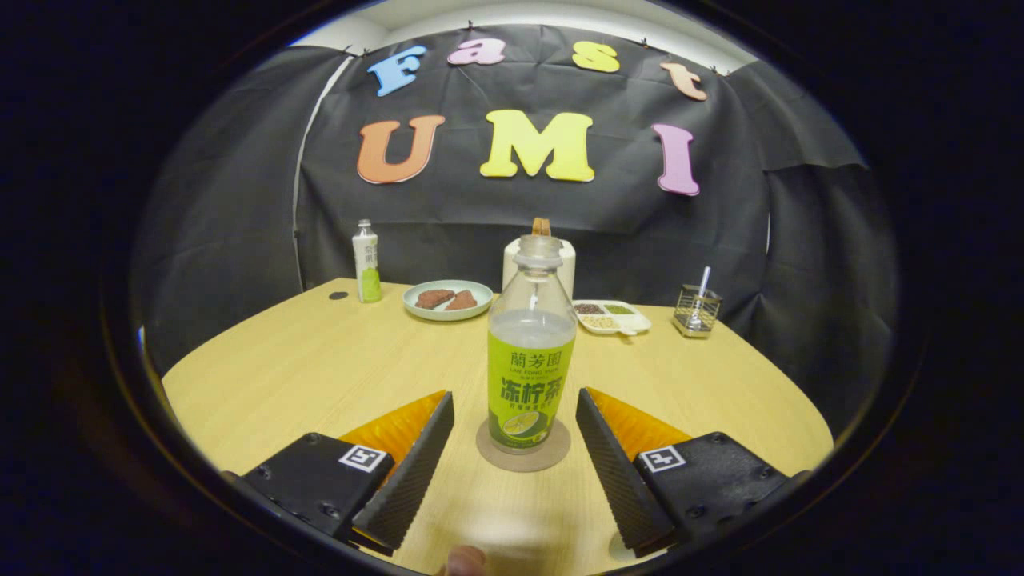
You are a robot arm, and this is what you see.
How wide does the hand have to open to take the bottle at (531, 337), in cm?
I'd put it at 5.2cm.
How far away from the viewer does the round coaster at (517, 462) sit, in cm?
Close to 17.4cm.
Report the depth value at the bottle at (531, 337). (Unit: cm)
The depth is 14.6cm.
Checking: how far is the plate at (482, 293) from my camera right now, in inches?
It's about 23.1in away.
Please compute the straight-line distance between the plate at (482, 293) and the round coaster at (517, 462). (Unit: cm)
Around 45.2cm.
